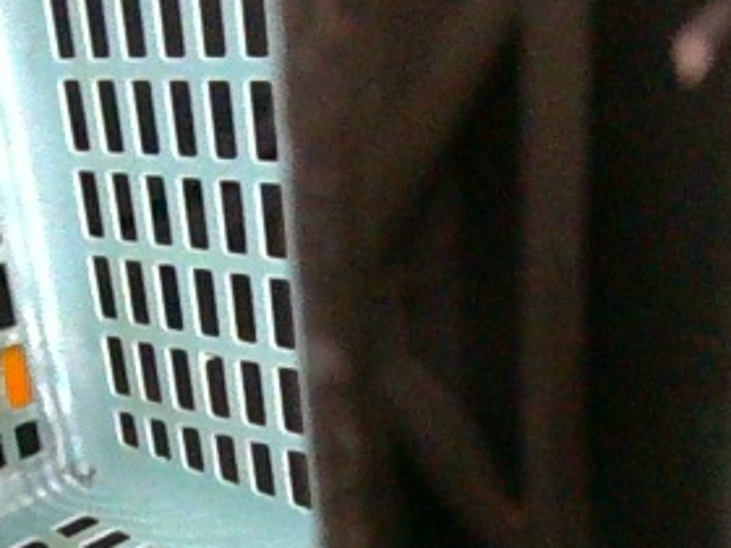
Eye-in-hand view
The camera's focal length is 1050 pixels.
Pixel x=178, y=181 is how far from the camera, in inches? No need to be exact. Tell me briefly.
Somewhere near 12 inches.

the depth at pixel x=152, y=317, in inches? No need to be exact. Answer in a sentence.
The depth is 13 inches.

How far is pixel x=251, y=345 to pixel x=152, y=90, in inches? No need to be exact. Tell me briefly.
Straight line: 3 inches.

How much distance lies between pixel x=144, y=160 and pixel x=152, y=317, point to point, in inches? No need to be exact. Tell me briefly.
Looks like 2 inches.

